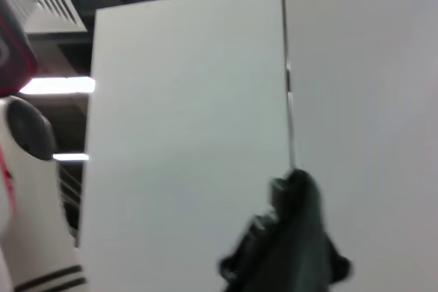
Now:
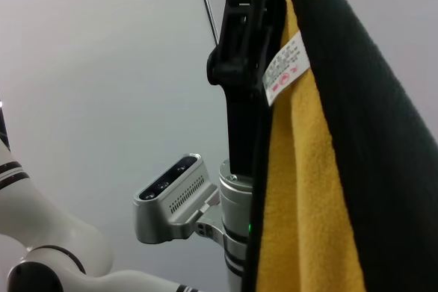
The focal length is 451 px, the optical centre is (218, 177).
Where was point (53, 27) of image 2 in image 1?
[148, 123]
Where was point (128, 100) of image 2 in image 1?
[198, 203]
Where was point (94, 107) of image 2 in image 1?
[165, 202]
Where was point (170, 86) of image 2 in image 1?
[241, 200]
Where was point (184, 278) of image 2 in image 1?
out of view
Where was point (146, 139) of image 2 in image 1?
[204, 245]
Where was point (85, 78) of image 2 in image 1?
[164, 174]
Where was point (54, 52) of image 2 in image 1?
[143, 145]
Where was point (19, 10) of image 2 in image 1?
[124, 101]
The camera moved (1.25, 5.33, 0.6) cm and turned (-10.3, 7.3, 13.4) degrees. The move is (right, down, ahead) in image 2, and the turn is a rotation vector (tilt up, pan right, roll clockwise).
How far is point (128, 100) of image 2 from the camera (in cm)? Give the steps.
Same point in image 1: (198, 203)
Lens distortion: small
Without the rotation = (198, 203) rotated by (10.3, -7.3, -13.4) degrees = (137, 133)
Parallax in y = 133 - 100 = 33 px
Pixels from centre = 133 - 177 = -44 px
Depth = (focal length × move down - pixels from centre × move ahead) / parallax = (451 × 5.33 - (-44) × 0.6) / 33 = (2403.83 - (-26.4)) / 33 = 2430.23 / 33 = 73.6 cm
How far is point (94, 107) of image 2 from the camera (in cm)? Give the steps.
Same point in image 1: (165, 202)
Lens distortion: small
Without the rotation = (165, 202) rotated by (10.3, -7.3, -13.4) degrees = (104, 140)
Parallax in y = 140 - 107 = 33 px
Pixels from centre = 140 - 177 = -37 px
Depth = (focal length × move down - pixels from centre × move ahead) / parallax = (451 × 5.33 - (-37) × 0.6) / 33 = (2403.83 - (-22.2)) / 33 = 2426.03 / 33 = 73.5 cm
